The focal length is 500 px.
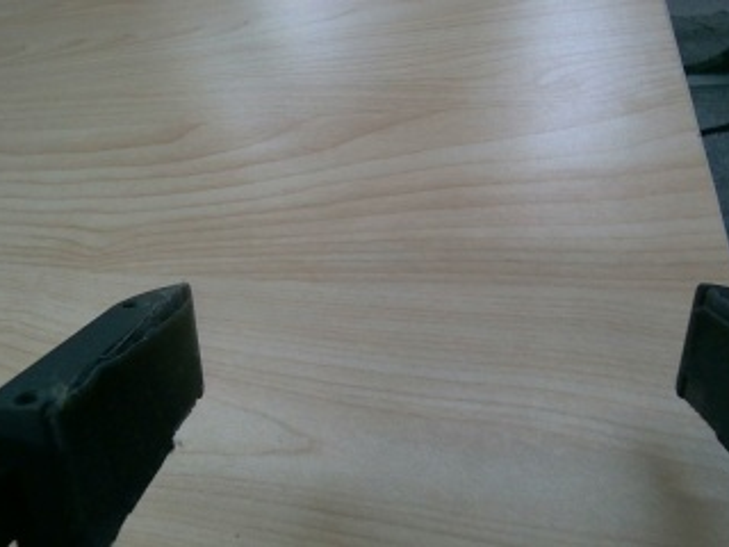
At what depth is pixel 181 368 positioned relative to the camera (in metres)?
0.085

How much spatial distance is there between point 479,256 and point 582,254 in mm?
29

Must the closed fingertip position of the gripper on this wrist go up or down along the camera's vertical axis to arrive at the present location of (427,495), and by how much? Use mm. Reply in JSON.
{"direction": "down", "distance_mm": 43}

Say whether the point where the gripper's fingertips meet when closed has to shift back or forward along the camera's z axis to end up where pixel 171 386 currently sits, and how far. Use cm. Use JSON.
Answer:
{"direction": "back", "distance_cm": 2.9}

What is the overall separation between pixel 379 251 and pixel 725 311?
0.326 ft

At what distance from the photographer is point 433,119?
0.192 meters

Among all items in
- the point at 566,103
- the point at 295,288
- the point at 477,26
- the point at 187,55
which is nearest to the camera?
the point at 295,288

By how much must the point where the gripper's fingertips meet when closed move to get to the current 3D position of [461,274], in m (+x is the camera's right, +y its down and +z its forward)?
(0.012, -0.006, 0.033)

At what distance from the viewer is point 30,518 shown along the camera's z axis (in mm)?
61

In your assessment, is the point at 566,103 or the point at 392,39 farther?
the point at 392,39

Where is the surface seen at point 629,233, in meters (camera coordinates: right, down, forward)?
(0.077, -0.012, 0.138)

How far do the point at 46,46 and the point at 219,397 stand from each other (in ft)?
1.041

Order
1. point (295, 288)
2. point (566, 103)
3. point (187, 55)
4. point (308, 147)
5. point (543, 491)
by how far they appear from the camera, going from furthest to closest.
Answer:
point (187, 55) → point (308, 147) → point (566, 103) → point (295, 288) → point (543, 491)

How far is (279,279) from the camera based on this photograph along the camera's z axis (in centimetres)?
16.0

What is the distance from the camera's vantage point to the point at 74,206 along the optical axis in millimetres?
212

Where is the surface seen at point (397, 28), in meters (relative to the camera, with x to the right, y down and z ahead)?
(0.017, -0.122, 0.245)

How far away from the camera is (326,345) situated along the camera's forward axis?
0.460ft

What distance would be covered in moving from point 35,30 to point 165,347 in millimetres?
387

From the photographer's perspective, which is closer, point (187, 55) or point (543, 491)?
point (543, 491)

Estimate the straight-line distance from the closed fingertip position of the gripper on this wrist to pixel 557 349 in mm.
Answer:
36

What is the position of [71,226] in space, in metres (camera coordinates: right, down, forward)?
(-0.116, -0.019, 0.204)

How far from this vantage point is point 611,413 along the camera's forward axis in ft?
0.360

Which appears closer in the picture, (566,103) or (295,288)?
(295,288)

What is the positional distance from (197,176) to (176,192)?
1.0 cm

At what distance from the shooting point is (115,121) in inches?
9.85

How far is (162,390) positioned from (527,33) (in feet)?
0.700

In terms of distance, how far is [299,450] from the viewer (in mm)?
123
